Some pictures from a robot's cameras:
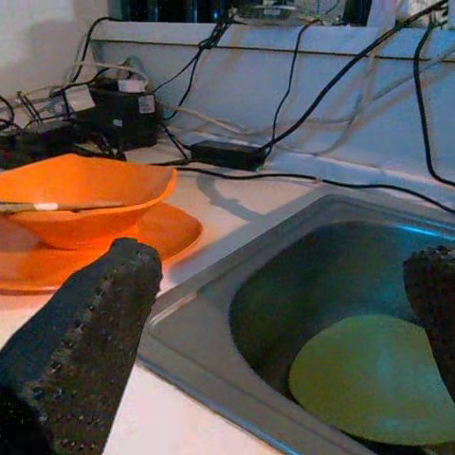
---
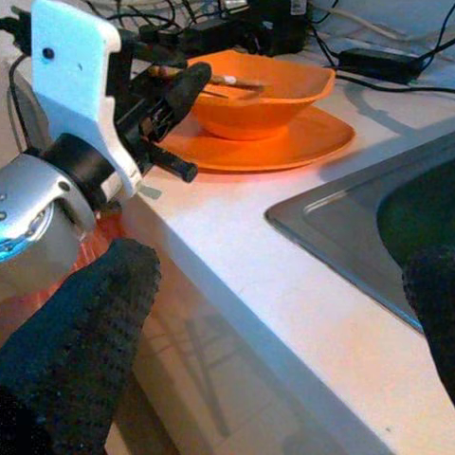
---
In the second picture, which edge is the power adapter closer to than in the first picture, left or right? Right.
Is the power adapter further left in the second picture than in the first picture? No.
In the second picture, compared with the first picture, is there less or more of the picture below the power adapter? More.
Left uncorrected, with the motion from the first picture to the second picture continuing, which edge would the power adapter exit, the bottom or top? Top.
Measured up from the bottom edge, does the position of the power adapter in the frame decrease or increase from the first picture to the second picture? Increase.
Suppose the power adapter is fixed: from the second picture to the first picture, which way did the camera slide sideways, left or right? Right.
